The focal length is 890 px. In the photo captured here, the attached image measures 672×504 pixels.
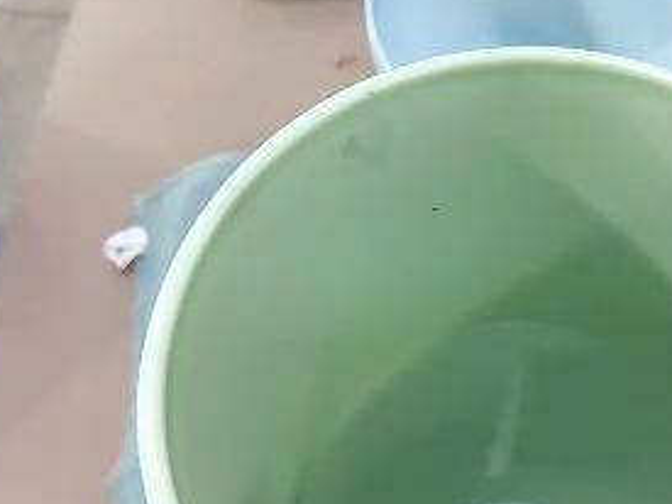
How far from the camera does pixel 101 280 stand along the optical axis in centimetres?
55.7

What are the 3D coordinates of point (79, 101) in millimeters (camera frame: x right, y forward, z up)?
(-194, 642, 110)

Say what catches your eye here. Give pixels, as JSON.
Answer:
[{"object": "pale green tumbler", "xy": [533, 417]}]

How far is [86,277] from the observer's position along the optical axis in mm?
562

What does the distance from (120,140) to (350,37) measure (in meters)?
0.176

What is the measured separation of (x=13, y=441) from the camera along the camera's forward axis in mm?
515

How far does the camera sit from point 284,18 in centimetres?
63.3

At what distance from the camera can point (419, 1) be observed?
295 mm

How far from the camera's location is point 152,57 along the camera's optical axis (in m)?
0.646

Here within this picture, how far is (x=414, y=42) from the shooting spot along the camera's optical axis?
292 millimetres

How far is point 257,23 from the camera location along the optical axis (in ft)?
2.091

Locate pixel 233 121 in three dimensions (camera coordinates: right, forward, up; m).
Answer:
(-0.070, 0.593, 0.087)
